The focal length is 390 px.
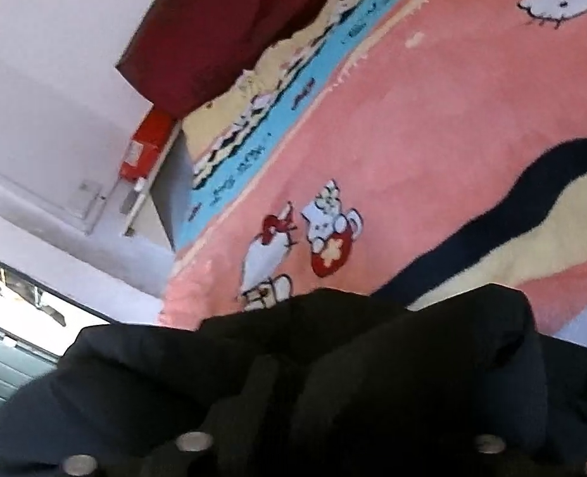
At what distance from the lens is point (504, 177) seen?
261mm

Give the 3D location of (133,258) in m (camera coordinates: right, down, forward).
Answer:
(-0.594, 0.064, 1.358)

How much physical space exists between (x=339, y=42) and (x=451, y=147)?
0.593 meters

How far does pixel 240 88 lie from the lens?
50.12 inches

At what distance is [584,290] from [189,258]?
2.894ft

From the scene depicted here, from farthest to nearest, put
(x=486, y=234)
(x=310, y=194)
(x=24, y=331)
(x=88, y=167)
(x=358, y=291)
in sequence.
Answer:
(x=24, y=331) → (x=88, y=167) → (x=310, y=194) → (x=358, y=291) → (x=486, y=234)

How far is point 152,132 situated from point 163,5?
19.35 inches

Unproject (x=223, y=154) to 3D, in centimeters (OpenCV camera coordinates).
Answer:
(-21.5, -25.3, 115.3)

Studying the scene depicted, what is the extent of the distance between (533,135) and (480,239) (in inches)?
3.74

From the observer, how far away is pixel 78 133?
1457mm

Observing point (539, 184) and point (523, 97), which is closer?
point (539, 184)

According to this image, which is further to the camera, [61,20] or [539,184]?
[61,20]

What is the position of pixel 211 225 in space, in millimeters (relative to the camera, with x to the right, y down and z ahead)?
(-196, -31, 916)

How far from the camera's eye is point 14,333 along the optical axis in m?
1.715

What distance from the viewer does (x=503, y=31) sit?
346 millimetres

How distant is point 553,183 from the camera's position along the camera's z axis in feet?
0.702

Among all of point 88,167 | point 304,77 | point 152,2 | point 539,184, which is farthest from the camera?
point 88,167

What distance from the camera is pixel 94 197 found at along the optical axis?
4.431ft

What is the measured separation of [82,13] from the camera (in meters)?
1.252

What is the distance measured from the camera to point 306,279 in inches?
17.45

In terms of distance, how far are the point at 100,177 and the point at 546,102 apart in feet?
5.025

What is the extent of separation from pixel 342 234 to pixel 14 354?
6.822 ft

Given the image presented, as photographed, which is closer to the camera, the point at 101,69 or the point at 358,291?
the point at 358,291
